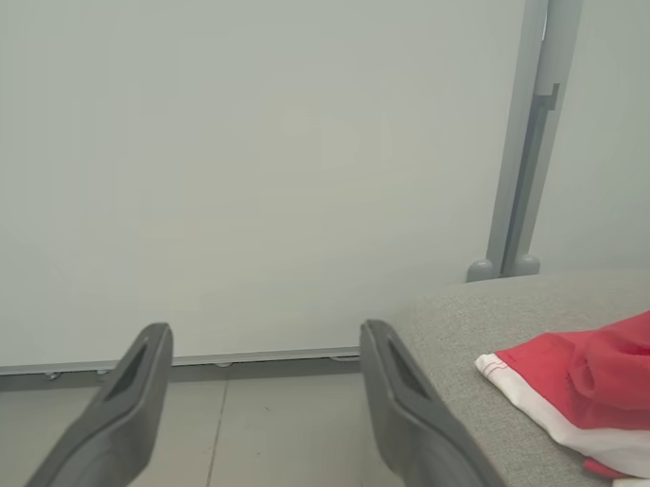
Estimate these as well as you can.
Find the real distance, not the image one, between the surface at (78, 94) and the surface at (4, 415).

Roughly 621 millimeters.

How far away does the surface at (117, 387) sit from the point where this was shot?

It's roughly 82 millimeters from the lens.

Depth of the surface at (78, 94) from the viewer?

Maybe 623 millimeters.

depth from camera for the surface at (4, 415)

It's 783 millimeters away.

The surface at (466, 182) — depth?

747 millimeters.

